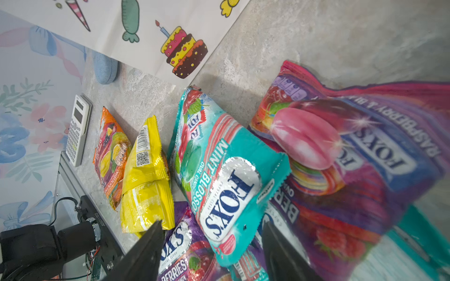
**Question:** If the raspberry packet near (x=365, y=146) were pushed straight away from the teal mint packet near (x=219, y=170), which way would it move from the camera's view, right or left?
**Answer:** right

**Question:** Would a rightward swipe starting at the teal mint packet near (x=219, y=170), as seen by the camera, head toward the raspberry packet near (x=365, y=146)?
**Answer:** yes

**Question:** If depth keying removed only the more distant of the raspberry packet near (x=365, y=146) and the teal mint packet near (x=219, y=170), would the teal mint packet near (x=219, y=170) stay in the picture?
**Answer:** no

